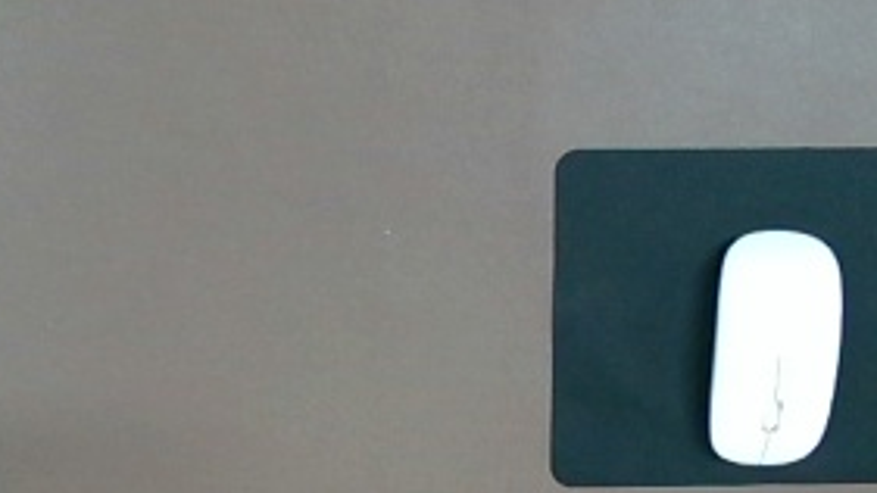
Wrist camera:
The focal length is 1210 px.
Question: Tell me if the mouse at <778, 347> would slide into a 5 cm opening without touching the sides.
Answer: No.

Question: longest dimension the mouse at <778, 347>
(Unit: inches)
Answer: It measures roughly 4.4 in.

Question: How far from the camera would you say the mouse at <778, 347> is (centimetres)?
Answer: It's roughly 57.6 cm from the lens.

